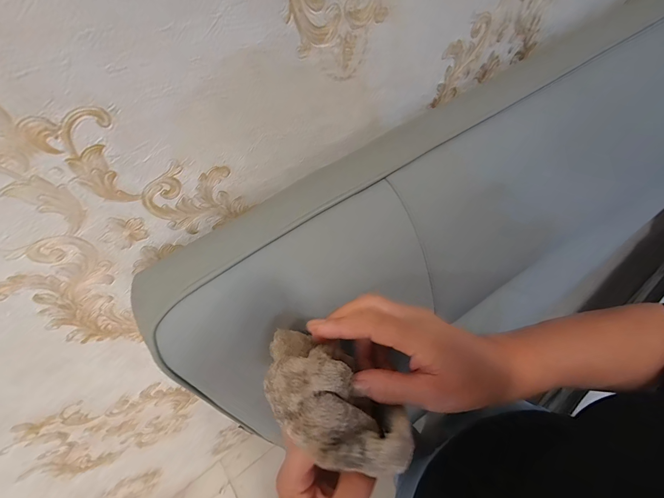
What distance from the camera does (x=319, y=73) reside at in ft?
1.00

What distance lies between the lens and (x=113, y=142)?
0.785ft

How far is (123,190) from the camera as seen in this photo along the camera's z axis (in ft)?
0.88

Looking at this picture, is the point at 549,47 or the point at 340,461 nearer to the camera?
the point at 340,461

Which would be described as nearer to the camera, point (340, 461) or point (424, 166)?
point (340, 461)

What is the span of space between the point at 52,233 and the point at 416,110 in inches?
17.22

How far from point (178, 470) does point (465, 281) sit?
105.9cm

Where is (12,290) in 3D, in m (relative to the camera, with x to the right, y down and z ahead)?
(-0.277, 0.036, 0.270)

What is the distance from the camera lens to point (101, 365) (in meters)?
0.41

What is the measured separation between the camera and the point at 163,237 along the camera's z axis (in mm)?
328

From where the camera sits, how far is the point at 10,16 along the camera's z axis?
169 millimetres

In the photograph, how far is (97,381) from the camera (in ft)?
1.38

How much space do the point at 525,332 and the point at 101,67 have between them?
39.6cm

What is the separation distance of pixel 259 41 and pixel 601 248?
4.976ft

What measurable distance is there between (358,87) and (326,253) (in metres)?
0.20

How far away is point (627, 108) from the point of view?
2.654 feet

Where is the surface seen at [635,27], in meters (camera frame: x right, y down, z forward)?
(0.561, -0.410, 0.576)

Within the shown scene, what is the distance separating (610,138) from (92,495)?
1.60m

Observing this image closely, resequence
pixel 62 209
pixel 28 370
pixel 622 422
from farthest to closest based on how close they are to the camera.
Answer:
1. pixel 622 422
2. pixel 28 370
3. pixel 62 209

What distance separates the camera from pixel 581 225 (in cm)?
120.2

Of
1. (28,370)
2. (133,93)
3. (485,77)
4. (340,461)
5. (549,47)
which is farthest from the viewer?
(549,47)

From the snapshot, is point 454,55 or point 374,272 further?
point 454,55

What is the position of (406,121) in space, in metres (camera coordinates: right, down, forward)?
(0.104, -0.179, 0.437)
